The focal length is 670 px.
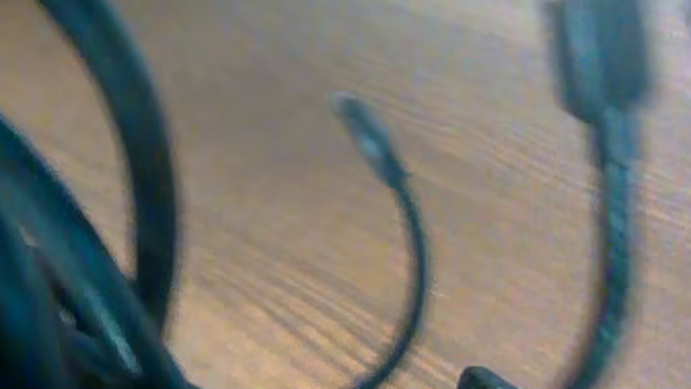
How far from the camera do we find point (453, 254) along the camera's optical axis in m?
0.438

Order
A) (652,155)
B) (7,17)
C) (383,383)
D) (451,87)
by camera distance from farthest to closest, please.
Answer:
(7,17)
(451,87)
(652,155)
(383,383)

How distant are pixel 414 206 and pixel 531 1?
20.3 cm

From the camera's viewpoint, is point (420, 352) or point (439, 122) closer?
point (420, 352)

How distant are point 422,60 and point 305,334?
226 mm

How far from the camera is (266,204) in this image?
18.35 inches

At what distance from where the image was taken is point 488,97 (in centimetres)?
49.3

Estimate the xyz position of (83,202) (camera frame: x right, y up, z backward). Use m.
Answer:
(-0.198, -0.007, -0.481)

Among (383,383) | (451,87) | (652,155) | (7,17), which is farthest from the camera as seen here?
(7,17)

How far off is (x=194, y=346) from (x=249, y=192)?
0.377 ft

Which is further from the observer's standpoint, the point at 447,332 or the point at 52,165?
the point at 52,165

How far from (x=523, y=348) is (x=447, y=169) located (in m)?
0.125

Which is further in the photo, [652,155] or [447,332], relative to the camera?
[652,155]

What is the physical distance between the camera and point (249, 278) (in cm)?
43.9

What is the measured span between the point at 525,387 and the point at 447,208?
0.117 m

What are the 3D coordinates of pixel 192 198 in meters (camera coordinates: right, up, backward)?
(-0.111, -0.003, -0.474)

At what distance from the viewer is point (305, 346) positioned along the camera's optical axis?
41.5 cm

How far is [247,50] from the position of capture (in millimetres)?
540

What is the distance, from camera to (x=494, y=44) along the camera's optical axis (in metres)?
0.517

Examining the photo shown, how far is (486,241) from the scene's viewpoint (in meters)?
0.440

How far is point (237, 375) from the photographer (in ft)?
1.341

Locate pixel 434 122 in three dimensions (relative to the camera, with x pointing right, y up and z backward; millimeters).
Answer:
(61, 51, -488)

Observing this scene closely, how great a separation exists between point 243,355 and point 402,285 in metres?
0.107
